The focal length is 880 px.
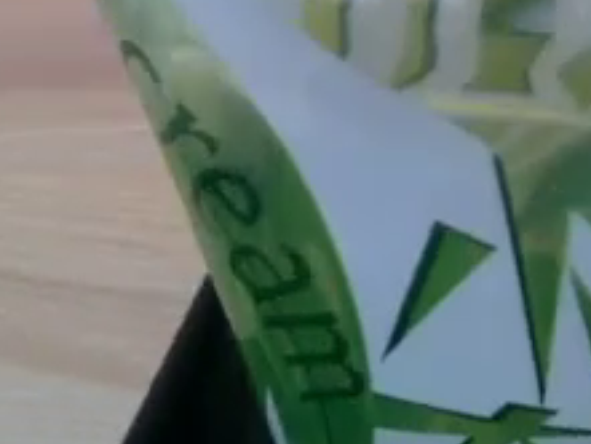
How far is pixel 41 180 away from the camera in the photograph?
0.333m

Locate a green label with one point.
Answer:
(466, 298)

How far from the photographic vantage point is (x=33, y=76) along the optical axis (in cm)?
39.9

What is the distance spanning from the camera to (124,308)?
26.7cm

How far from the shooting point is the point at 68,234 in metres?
0.303

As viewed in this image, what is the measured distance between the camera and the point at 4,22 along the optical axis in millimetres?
452

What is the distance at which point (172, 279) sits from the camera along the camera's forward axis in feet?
0.891

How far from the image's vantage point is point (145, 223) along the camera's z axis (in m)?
0.296

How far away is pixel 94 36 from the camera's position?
41.4 centimetres
